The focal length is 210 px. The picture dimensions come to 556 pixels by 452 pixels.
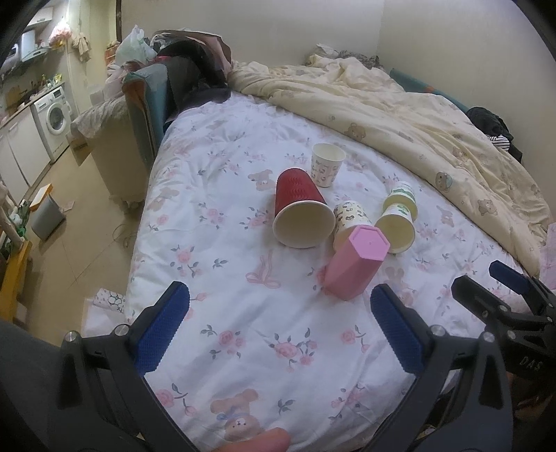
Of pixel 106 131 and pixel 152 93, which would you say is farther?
pixel 106 131

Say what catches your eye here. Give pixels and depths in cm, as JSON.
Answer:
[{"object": "red ribbed paper cup", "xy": [300, 212], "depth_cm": 28.1}]

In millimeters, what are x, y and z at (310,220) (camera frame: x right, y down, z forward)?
(43, -4, 292)

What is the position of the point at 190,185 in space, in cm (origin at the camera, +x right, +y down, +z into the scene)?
(-17.1, -7.3, 38.4)

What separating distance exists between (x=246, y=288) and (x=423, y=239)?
34.3 centimetres

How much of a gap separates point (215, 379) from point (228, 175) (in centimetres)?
35.3

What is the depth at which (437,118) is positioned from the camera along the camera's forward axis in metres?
0.63

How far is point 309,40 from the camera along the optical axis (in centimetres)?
116.5

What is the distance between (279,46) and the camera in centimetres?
117.8

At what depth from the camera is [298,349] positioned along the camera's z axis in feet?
0.70

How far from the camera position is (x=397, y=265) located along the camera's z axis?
30.9 cm

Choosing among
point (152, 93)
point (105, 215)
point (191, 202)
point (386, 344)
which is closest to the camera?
point (386, 344)

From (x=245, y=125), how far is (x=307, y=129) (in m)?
0.19

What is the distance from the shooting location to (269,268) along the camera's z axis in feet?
0.96

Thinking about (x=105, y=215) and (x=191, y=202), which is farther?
(x=105, y=215)

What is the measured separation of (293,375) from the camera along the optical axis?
190 millimetres

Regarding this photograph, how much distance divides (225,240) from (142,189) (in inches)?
29.17

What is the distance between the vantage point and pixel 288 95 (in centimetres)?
66.3
